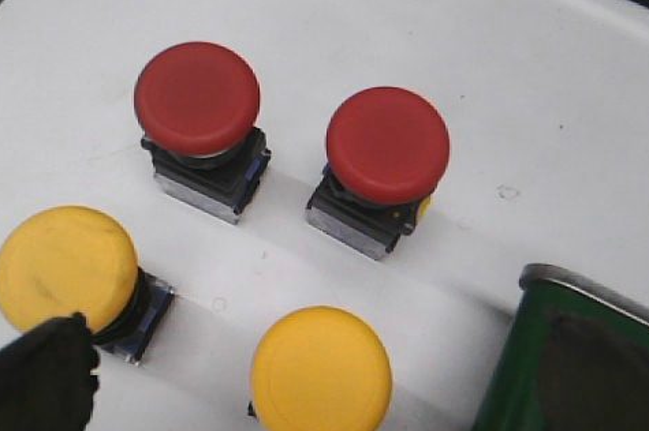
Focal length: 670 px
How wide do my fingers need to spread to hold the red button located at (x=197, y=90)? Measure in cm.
4
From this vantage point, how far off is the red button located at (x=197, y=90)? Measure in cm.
20
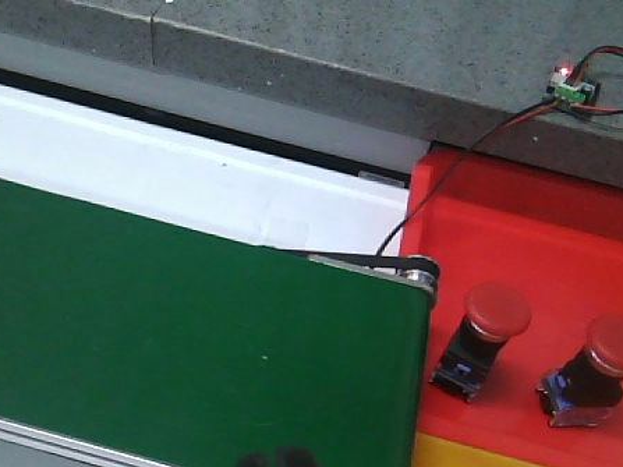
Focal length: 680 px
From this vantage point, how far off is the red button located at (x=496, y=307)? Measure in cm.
39
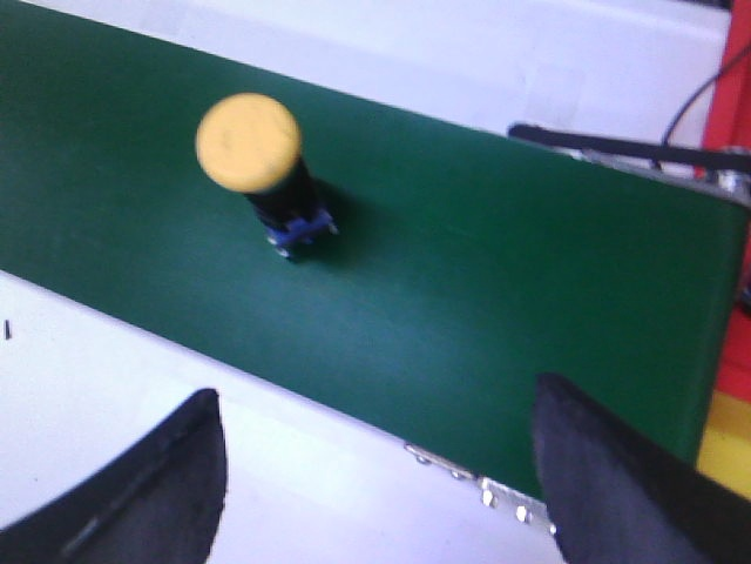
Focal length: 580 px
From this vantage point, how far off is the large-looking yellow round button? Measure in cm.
20
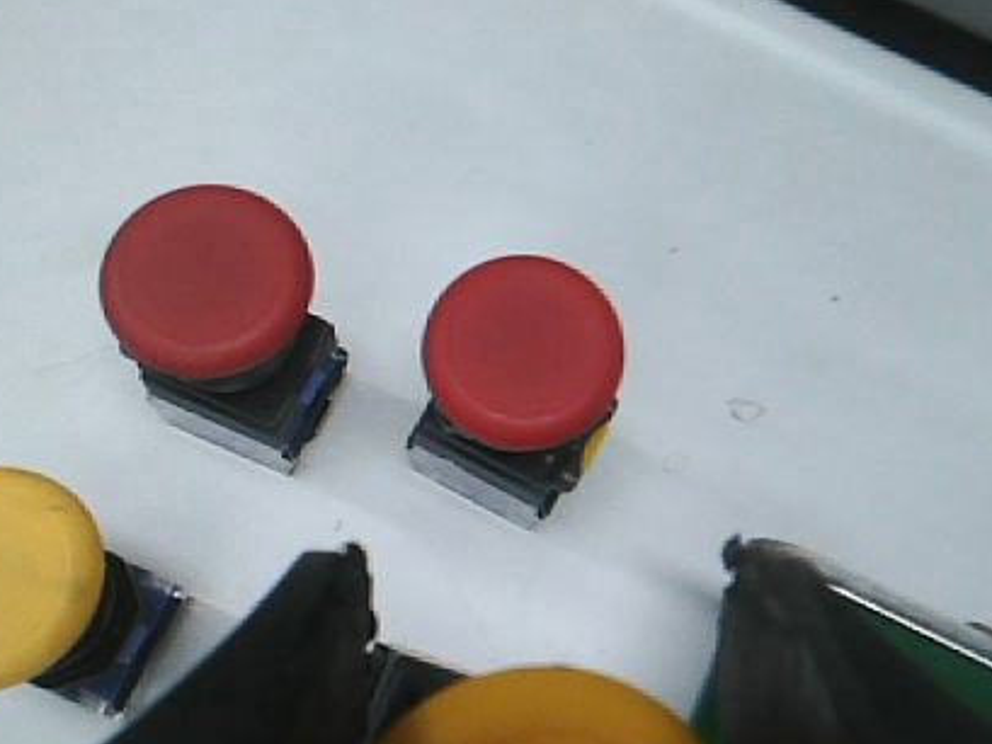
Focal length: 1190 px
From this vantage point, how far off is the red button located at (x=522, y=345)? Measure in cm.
22
